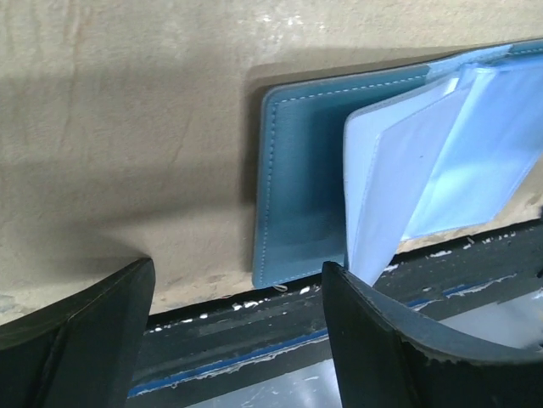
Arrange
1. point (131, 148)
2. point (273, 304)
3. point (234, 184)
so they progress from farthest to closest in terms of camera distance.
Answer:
point (273, 304)
point (234, 184)
point (131, 148)

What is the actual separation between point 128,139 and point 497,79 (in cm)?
13.4

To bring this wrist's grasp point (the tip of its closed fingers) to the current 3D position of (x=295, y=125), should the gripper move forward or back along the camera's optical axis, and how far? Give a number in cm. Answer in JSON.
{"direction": "back", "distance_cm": 3.1}

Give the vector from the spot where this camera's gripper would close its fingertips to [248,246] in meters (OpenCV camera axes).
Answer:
(0.004, -0.006, 0.016)

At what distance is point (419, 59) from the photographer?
127 millimetres

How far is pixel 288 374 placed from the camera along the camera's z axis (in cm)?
28.8

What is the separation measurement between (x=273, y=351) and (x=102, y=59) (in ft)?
0.69

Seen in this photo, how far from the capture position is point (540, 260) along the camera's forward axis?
33.3 centimetres

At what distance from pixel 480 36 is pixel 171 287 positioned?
15.7cm

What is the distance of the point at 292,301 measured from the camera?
0.693 feet

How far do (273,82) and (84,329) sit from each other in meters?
0.09

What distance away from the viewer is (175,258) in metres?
0.15

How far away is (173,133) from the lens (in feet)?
0.36

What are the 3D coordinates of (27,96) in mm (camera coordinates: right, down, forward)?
(-60, -26, 87)

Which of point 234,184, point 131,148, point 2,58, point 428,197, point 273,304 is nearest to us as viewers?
point 2,58

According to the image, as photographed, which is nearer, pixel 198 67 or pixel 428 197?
pixel 198 67

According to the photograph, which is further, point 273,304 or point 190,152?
point 273,304

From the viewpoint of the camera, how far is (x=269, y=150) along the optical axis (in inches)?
4.72

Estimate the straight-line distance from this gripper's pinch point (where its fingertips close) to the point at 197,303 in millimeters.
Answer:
49

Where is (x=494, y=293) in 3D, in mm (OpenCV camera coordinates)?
(208, 84, 348)

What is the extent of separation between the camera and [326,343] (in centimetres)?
26.9

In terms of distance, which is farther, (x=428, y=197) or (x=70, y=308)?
(x=428, y=197)

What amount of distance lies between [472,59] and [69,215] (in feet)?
0.49

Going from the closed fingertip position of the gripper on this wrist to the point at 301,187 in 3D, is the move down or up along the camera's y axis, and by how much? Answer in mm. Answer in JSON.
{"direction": "up", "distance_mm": 32}

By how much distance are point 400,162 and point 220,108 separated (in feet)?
0.22

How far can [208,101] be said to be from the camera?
0.11 m

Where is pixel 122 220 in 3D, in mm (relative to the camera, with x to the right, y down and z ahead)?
(-52, 6, 125)
